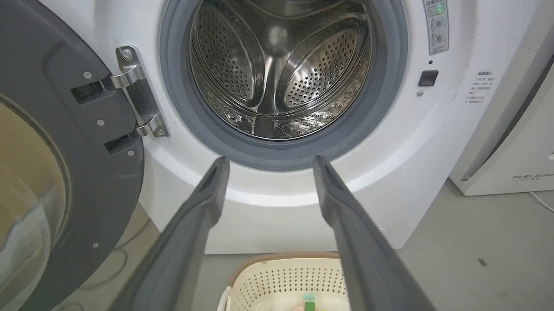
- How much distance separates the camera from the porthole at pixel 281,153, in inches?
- 16.5 in.
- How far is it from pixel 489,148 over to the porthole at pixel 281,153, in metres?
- 0.648 m.
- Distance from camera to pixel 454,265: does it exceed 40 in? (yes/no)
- No.
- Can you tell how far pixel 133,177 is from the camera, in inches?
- 12.3 in.
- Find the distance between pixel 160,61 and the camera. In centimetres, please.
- 28.5 cm.
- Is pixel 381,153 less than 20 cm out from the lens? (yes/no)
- No.
